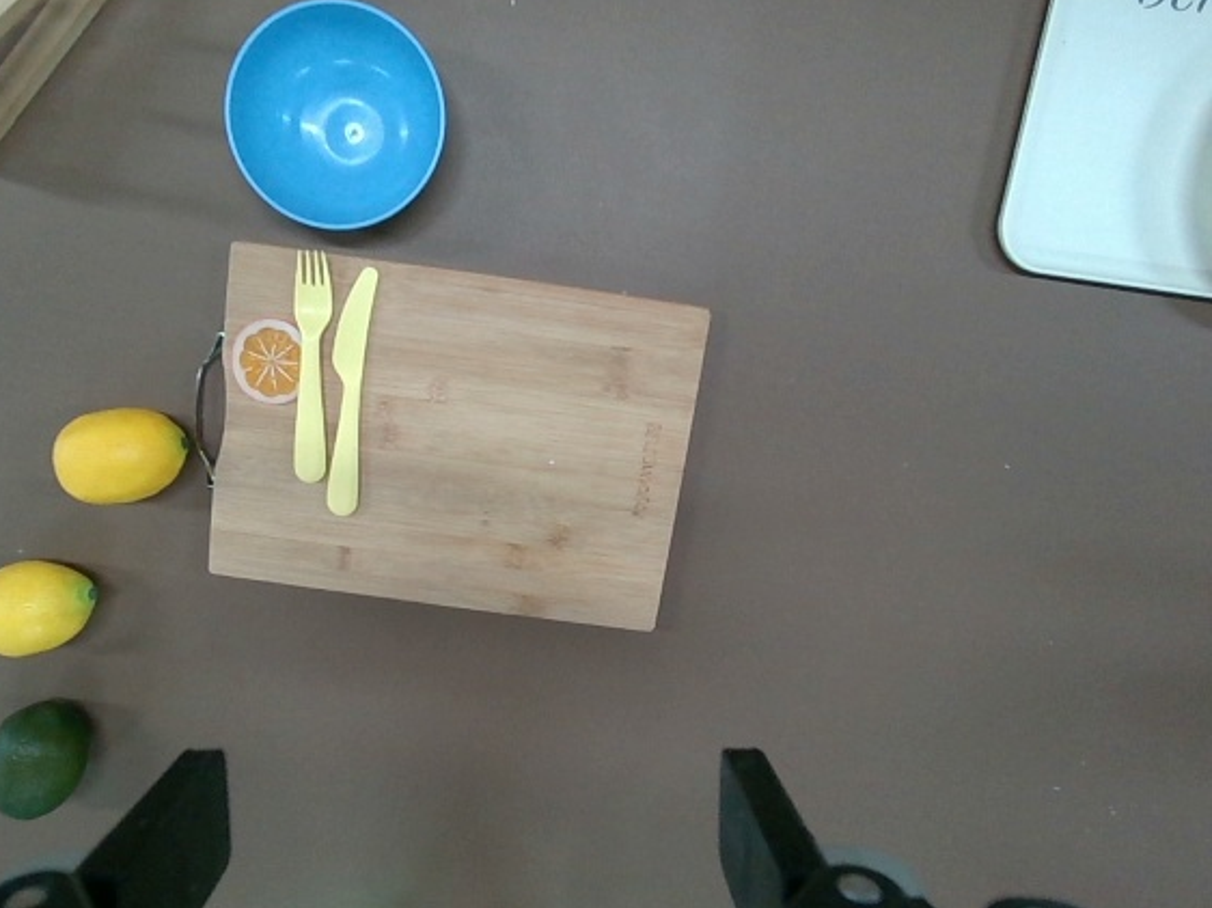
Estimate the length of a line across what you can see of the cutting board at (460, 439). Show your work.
Real size ≈ 32.5 cm
Opposite edges: (226, 405), (683, 472)
Apparent size = √((683 − 226)² + (472 − 405)²) = 462 px
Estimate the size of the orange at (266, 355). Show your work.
Real size ≈ 5.6 cm
Opposite edges: (266, 320), (266, 402)
Apparent size = 402 − 320 = 82 px
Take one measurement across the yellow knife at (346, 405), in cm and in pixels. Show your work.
Real size ≈ 16.6 cm
Opposite edges: (337, 514), (358, 278)
Apparent size = √((358 − 337)² + (514 − 278)²) = 237 px
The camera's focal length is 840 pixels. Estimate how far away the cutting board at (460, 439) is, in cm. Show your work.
Depth = focal length × real size / apparent size = 840 × 32.5 / 462 = 59.1 cm
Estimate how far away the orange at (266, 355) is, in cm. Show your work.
Depth = focal length × real size / apparent size = 840 × 5.6 / 82 = 57.4 cm
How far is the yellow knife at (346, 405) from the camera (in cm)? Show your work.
Depth = focal length × real size / apparent size = 840 × 16.6 / 237 = 58.8 cm
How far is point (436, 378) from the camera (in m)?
0.582
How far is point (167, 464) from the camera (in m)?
0.568
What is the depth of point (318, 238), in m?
0.575
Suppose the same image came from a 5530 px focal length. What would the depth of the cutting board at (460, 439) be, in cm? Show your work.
Depth = focal length × real size / apparent size = 5530 × 32.5 / 462 = 389.0 cm
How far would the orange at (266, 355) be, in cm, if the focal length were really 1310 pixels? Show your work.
Depth = focal length × real size / apparent size = 1310 × 5.6 / 82 = 89.5 cm
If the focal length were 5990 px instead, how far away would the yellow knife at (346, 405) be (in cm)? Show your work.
Depth = focal length × real size / apparent size = 5990 × 16.6 / 237 = 419.6 cm
